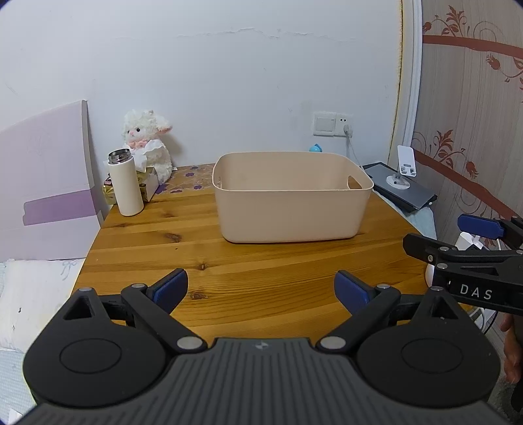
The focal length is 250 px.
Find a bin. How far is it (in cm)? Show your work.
Location: (288, 209)
Edge pixels: (215, 198), (370, 195)
Span in pixels = √((370 − 215)² + (198 − 195)²) = 155 px
Physical span ≈ 27.3 cm
Depth = focal length × physical span / span in pixels = 250 × 27.3 / 155 = 44.0 cm
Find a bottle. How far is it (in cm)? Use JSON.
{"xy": [126, 182], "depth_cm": 49.4}
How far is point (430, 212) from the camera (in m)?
0.75
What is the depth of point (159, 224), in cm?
51.3
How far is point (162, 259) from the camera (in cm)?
41.7
